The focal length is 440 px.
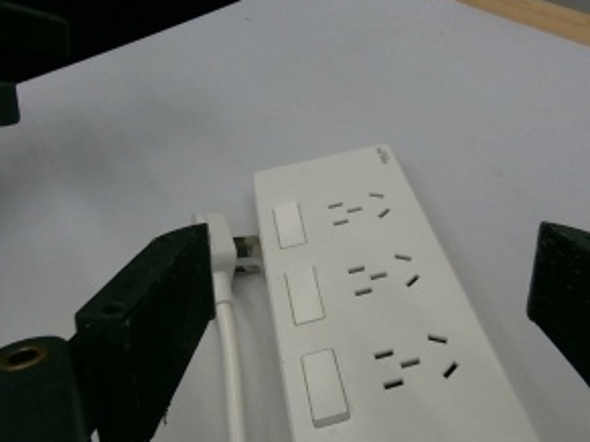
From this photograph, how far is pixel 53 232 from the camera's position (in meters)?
0.294

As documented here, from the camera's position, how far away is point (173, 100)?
0.380m

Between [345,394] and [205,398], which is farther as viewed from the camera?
[205,398]

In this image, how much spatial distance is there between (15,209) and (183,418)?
0.204 meters

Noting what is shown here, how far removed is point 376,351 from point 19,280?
0.703ft

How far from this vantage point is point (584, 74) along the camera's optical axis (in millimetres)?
319

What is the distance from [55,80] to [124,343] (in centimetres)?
44.5

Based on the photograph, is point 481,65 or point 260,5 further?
point 260,5

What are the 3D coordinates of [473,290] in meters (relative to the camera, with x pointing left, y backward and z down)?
(-0.090, -0.214, 0.035)

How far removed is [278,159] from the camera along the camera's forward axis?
308mm

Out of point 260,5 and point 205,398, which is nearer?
point 205,398

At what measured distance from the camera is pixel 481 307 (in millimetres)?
208

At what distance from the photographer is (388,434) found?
0.157m

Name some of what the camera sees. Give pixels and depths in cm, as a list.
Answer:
- power strip (382, 311): 18.9 cm

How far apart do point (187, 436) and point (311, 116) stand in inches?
9.10

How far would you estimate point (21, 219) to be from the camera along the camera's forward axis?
1.006 feet

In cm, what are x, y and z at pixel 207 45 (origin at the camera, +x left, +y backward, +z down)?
(8.5, -44.0, -17.3)

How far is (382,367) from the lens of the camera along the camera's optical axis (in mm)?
173
